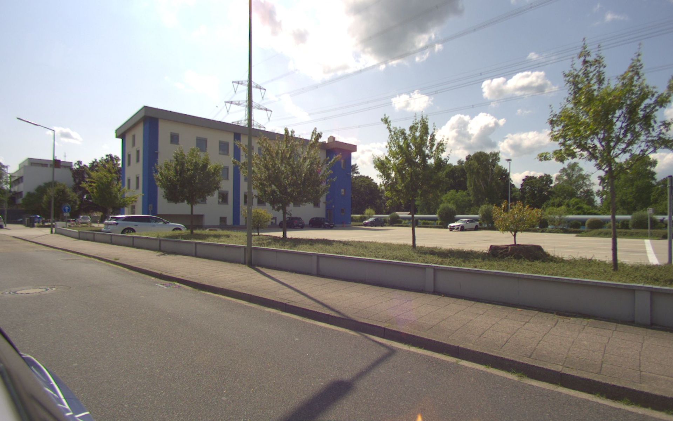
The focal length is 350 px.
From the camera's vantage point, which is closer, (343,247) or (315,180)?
(343,247)

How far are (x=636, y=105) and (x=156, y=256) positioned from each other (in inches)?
460

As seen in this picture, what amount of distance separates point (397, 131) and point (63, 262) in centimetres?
986

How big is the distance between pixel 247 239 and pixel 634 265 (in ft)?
28.6

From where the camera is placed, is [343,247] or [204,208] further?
[204,208]

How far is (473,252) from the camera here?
6.54 metres

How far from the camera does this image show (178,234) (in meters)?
13.3

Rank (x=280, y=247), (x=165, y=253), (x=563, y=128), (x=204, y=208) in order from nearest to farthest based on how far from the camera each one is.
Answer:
(x=563, y=128) < (x=280, y=247) < (x=165, y=253) < (x=204, y=208)

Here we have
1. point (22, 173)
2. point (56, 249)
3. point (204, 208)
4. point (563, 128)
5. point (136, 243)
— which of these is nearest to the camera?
point (563, 128)

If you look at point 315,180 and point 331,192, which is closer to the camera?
point 331,192

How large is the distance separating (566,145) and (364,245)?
13.9ft

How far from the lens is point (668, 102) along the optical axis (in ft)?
18.0

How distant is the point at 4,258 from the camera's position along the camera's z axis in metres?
9.92

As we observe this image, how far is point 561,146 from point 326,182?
953 centimetres

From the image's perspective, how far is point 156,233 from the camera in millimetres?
14680

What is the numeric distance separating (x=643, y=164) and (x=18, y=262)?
346ft

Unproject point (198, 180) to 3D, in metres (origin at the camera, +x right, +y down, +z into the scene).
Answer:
(-6.00, -1.26, 15.79)

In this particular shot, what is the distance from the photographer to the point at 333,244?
8.17 meters

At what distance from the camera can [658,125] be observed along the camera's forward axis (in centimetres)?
550

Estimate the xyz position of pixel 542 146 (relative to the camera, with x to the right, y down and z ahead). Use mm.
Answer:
(4216, -1218, 6982)

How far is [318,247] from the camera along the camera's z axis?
842cm

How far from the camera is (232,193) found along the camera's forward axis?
44387mm

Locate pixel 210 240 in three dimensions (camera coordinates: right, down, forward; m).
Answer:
(-4.04, 1.02, 11.73)
